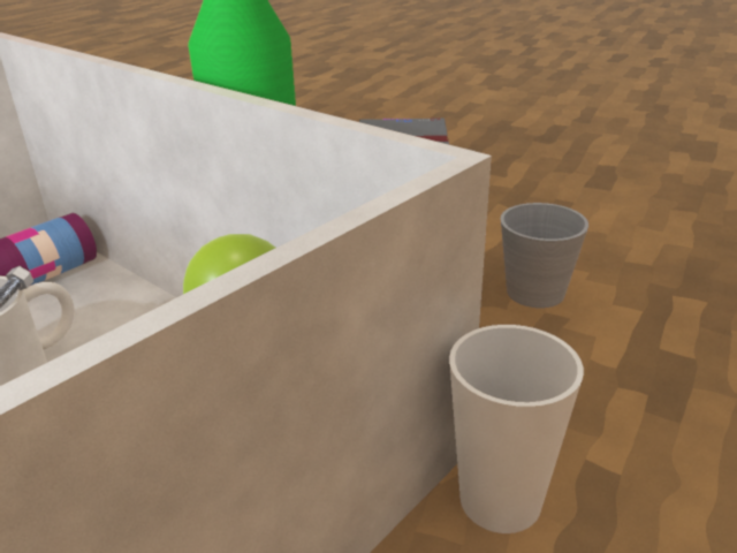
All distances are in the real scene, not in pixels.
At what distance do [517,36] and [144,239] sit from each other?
1.31 meters

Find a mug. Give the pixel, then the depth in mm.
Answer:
(22, 331), 511 mm

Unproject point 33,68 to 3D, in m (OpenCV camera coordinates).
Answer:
(-0.329, -0.205, 0.664)

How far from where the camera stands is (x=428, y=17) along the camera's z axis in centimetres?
193.0

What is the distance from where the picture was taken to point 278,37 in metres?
0.57

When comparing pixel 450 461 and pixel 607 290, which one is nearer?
pixel 450 461

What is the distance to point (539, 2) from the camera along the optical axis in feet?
6.90

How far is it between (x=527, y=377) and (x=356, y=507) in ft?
0.44

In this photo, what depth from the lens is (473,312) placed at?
41.2 centimetres

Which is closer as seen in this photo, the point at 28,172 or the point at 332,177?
the point at 332,177

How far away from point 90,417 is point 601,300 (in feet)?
1.72

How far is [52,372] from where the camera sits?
0.21m

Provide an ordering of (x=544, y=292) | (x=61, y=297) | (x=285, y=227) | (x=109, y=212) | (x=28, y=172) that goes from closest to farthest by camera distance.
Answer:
(x=285, y=227), (x=61, y=297), (x=544, y=292), (x=109, y=212), (x=28, y=172)

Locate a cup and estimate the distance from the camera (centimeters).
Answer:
(540, 258), 59.7 centimeters

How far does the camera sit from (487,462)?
1.263ft

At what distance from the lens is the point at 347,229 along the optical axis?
29.4cm

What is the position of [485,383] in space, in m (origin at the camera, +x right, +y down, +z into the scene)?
(0.074, 0.067, 0.427)

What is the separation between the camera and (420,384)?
38.9 centimetres

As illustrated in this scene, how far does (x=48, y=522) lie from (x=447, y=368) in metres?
0.24
